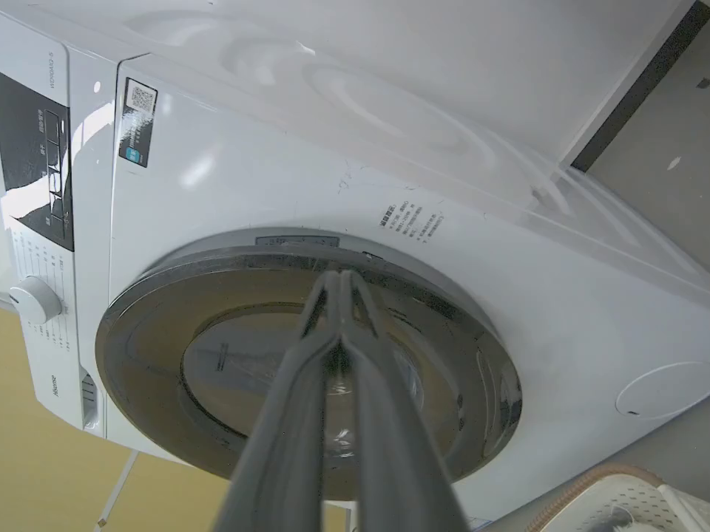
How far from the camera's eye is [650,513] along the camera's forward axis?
1.340ft

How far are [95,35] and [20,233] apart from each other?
22.9 cm

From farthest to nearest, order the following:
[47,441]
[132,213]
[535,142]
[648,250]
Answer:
[47,441] > [535,142] > [648,250] > [132,213]

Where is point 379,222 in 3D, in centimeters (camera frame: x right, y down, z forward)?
(2.1, -3.7, 30.7)

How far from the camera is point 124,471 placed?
971mm

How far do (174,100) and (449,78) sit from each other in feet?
1.921

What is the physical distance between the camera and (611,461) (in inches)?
20.46

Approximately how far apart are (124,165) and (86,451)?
42.28 inches

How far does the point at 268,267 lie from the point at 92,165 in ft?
0.572

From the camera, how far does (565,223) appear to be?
0.364 metres

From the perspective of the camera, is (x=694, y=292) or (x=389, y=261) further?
(x=694, y=292)

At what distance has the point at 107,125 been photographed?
269 millimetres

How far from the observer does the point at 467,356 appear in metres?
0.346

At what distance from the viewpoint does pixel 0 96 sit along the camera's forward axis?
0.899 feet

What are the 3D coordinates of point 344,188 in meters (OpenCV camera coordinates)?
(-0.008, -0.062, 0.289)

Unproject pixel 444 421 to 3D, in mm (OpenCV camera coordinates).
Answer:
(102, 178, 422)

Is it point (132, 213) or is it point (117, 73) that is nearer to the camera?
point (117, 73)

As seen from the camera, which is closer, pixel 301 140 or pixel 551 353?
pixel 301 140

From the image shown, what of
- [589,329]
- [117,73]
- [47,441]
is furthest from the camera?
[47,441]

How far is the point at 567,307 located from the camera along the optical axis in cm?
35.9

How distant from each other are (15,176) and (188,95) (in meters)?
0.210

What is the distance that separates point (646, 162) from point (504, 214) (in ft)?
1.807

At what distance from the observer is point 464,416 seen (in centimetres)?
40.2
